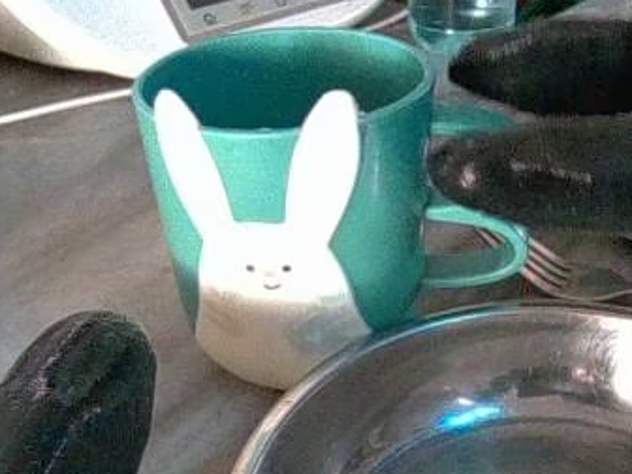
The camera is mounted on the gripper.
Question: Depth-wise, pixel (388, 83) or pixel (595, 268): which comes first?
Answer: pixel (388, 83)

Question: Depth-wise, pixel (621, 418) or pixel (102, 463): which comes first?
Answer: pixel (102, 463)

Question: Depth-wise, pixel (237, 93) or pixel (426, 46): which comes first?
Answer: pixel (237, 93)

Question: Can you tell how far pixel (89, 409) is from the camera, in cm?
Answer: 7.7

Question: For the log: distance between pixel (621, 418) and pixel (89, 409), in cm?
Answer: 17.1

